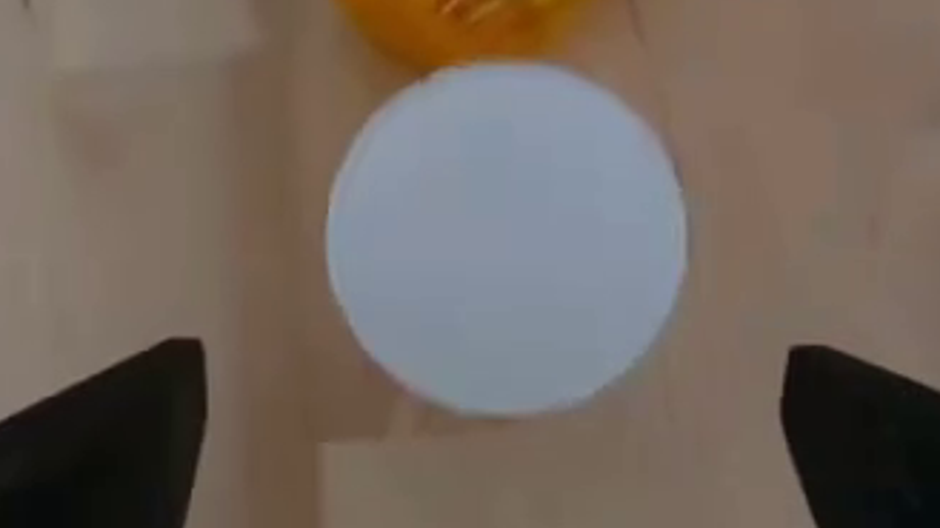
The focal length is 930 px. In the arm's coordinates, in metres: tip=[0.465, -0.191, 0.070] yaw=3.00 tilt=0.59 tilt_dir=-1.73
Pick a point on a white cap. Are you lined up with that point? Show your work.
White cap: at (504, 238)
Where the gripper would land: (509, 398)
Gap right in the picture ≈ 0.000 m
Gap up in the picture ≈ 0.019 m
Picture right, in the arm's axes = (cos(yaw), sin(yaw)) = (cos(3.00), sin(3.00)) = (-0.990, 0.141)
Picture up, in the arm's axes = (-sin(yaw), cos(yaw)) = (-0.141, -0.990)
Move = gap right × picture right + gap up × picture up = 0.000 × (-0.990, 0.141) + 0.019 × (-0.141, -0.990) = (-0.003, -0.019) m
Goal = tip + move = (0.465, -0.191) + (-0.003, -0.019) = (0.462, -0.210) m
Length of the move = √((-0.003)² + (-0.019)²) = 0.019 m
Lined up (within 0.02 m)? 0.019 < 0.02, so yes
